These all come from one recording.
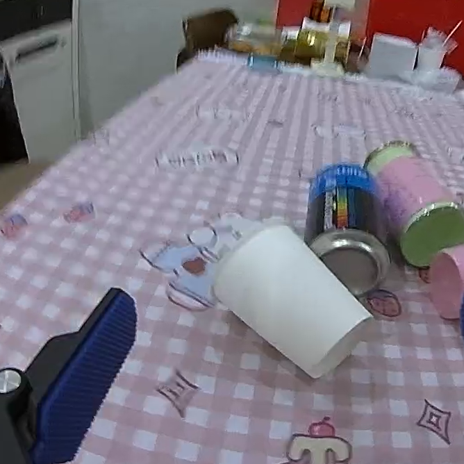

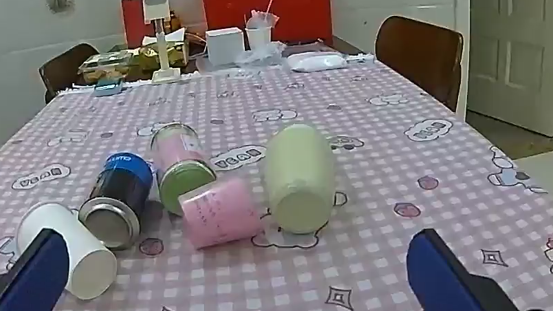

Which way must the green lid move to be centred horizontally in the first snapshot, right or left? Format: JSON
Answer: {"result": "left"}
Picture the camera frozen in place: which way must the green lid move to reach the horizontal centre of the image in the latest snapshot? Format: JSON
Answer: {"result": "right"}
